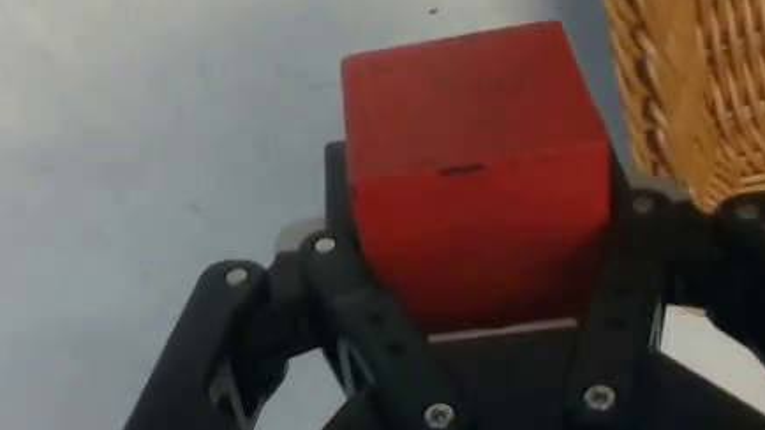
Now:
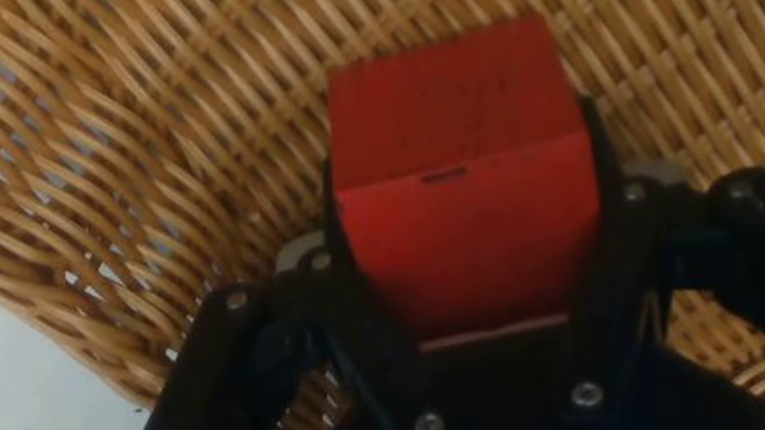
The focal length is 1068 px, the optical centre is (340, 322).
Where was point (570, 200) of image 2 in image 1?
moved
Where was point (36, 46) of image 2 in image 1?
out of view
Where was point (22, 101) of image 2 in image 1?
out of view
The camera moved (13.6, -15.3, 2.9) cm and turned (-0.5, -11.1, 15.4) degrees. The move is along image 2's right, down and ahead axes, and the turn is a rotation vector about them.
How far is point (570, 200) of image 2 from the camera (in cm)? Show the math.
In image 1: it moved, so can't triangulate
Depth ≈ 17.5 cm
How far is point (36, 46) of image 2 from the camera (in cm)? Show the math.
In image 1: out of view, so can't triangulate
Depth ≈ 24.1 cm
